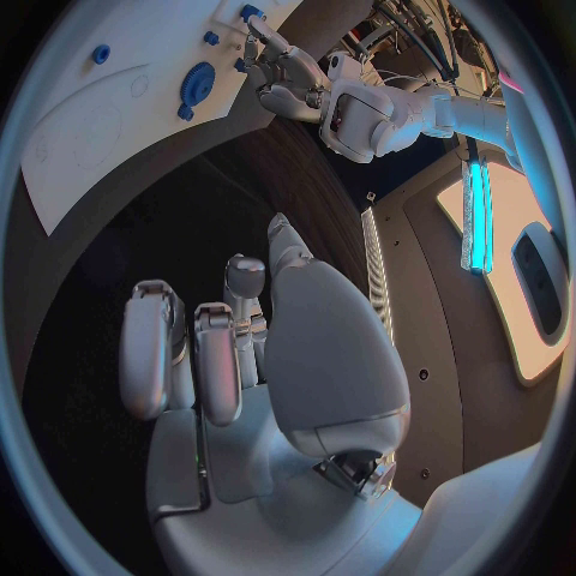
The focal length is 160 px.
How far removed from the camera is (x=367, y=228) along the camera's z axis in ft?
7.623

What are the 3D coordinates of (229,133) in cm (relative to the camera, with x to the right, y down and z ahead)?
(-16.7, -38.8, 40.6)

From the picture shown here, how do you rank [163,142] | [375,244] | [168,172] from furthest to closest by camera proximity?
[375,244] → [168,172] → [163,142]

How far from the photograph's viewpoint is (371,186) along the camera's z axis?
90.62 inches

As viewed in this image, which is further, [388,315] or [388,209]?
[388,209]

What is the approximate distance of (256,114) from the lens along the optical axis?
440 millimetres

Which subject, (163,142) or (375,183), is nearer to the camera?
(163,142)

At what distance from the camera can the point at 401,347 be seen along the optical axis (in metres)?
1.229

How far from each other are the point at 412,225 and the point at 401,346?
4.385 ft

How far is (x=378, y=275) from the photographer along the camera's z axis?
181.3 cm

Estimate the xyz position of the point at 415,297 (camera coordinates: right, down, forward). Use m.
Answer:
(1.351, 0.077, 1.320)

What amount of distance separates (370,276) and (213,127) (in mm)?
2067

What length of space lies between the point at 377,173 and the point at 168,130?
2971 millimetres

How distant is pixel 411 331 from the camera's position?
1222 millimetres

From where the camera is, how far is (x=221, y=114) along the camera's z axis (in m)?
0.277

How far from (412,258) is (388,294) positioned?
467 millimetres

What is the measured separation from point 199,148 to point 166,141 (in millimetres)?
144

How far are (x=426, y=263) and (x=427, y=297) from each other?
34.2 centimetres

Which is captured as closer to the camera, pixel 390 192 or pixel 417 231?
pixel 417 231

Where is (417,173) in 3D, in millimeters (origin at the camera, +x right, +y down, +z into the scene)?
(2261, -1544, 1910)

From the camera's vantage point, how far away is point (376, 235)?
214.1cm

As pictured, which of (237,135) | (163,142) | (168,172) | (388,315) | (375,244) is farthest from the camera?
(375,244)

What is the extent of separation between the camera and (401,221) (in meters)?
1.861
